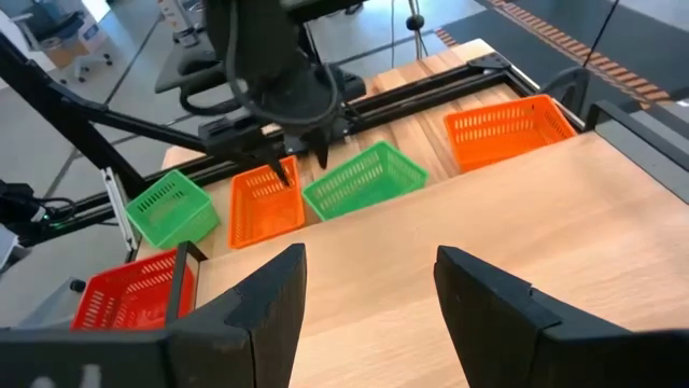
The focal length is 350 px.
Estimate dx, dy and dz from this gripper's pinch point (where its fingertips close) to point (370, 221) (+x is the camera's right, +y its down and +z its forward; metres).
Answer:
(0.017, 0.006, 0.222)

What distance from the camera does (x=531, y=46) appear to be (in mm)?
2101

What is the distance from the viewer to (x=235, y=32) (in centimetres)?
24.8

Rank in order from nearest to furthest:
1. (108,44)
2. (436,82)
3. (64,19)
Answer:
(436,82) → (64,19) → (108,44)

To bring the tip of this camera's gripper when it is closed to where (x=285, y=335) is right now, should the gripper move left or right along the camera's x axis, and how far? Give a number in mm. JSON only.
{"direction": "left", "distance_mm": 23}

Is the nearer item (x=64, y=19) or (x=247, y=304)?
(x=247, y=304)

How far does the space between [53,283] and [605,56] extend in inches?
126.29

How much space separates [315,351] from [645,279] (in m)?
0.238

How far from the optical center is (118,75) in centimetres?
346.6

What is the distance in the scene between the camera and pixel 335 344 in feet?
0.865

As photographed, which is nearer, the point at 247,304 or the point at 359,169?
the point at 247,304

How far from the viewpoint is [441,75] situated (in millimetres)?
681

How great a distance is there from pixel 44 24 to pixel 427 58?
4.200 m

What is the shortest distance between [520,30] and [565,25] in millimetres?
255

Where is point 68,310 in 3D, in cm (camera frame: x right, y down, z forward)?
(-130.9, 55.1, 165.6)

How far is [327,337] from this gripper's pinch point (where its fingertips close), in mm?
184

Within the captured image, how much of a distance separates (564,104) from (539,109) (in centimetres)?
11.4

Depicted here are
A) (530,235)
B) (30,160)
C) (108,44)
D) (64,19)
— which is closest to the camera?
(530,235)

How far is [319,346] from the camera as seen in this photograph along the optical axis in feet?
0.871

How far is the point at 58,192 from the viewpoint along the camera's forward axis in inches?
96.40

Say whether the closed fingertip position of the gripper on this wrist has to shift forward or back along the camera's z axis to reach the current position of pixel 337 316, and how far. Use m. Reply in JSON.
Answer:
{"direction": "forward", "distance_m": 0.169}

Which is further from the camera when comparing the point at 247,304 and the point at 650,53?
the point at 650,53

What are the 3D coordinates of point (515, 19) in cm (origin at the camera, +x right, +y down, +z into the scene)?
(118.9, -120.2, 236.3)

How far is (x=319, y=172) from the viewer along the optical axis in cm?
61.9

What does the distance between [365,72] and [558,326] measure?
255.0cm

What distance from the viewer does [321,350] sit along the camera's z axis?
0.864 ft

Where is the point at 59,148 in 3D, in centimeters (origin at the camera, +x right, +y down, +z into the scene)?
(-235.9, -40.0, 289.3)
